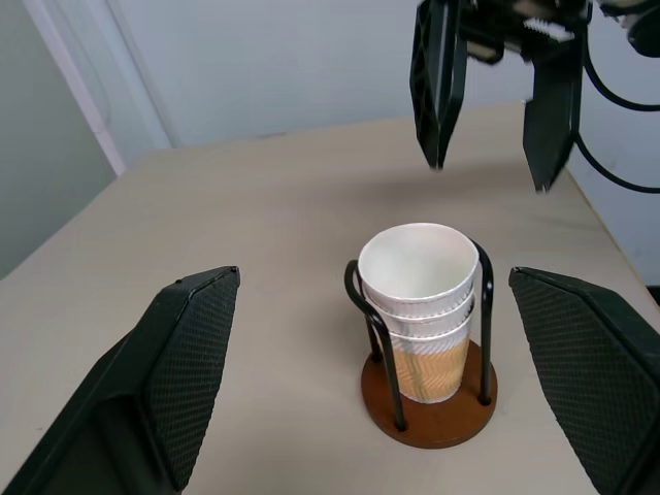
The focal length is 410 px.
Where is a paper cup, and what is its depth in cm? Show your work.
Location: (418, 267)
Edges: (359, 270), (474, 270)
Apparent span = 474 - 359 = 115 px
Actual span: about 7.1 cm
Depth = focal length * actual span / apparent span = 410 * 7.1 / 115 = 25.3 cm
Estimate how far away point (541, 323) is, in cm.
8.9
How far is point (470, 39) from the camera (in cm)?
18.4
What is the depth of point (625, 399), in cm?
6.3
